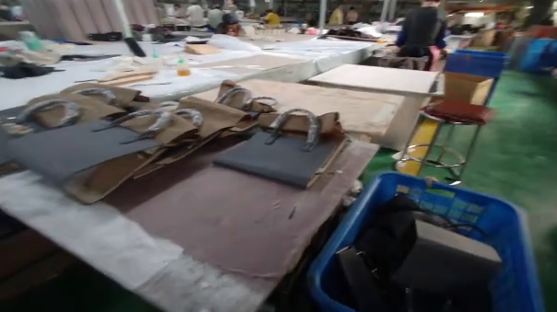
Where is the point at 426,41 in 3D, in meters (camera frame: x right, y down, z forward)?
(1.425, -1.458, 2.520)

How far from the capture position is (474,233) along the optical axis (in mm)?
1150

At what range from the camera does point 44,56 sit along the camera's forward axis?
5.765ft

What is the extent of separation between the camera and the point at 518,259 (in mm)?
844

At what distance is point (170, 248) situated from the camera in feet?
1.504

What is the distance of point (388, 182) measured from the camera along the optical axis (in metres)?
1.176

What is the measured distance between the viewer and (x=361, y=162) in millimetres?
676

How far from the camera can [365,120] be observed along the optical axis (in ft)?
2.938

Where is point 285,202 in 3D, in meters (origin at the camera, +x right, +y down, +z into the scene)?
(0.015, 0.110, 0.544)

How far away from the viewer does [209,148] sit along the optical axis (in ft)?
2.429

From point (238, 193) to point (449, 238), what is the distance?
642 mm

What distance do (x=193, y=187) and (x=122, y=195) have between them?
12.7 centimetres

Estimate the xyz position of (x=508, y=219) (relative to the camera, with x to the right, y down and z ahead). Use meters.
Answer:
(0.796, 0.290, 0.982)

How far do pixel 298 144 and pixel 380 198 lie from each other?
0.697 meters

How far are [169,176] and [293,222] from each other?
0.992 feet

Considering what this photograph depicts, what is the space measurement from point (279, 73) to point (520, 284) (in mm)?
1655

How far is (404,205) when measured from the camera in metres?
1.201
